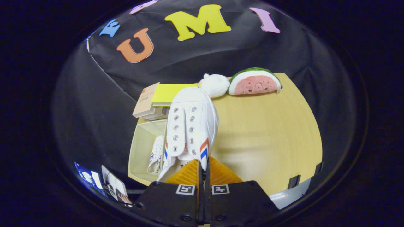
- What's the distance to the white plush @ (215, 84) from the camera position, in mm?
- Estimated at 484 mm.
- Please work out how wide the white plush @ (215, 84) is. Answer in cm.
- I'd put it at 14.7 cm.
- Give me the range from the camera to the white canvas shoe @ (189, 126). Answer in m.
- About 0.142 m.
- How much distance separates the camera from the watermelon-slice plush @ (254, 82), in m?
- 0.417 m.
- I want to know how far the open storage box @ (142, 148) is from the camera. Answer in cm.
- It's 39.3 cm away.
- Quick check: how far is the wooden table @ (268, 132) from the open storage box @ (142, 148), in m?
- Around 0.576 m.
